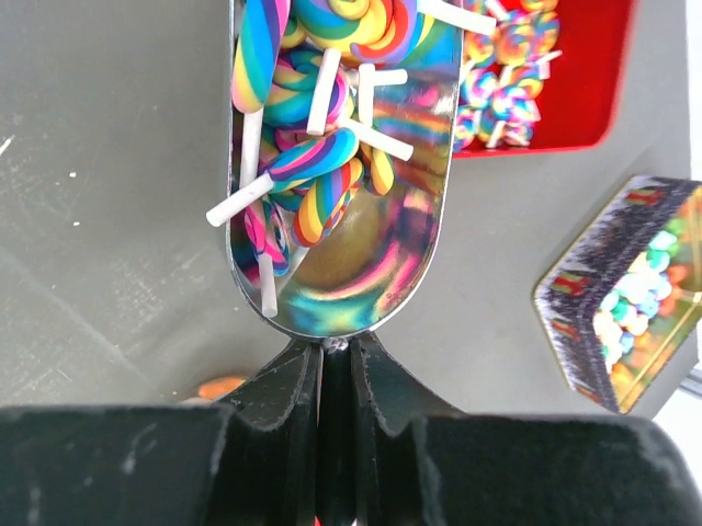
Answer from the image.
Assess if the point at <214, 381> is at a larger distance from the camera than the point at <263, 37>.
=> Yep.
Out of the point at <517, 173> and the point at <124, 107>, which is closer in?
=> The point at <124, 107>.
What is the true 3D distance from the point at <517, 173> to the point at <18, 178>?
=> 0.303 metres.
is the point at <446, 79> further away than 0.29 metres from cam
=> Nope.
How far is the point at <18, 178> from where the picture was taken?
=> 0.173 metres.
what depth is the point at <112, 253> at
=> 0.199 metres.
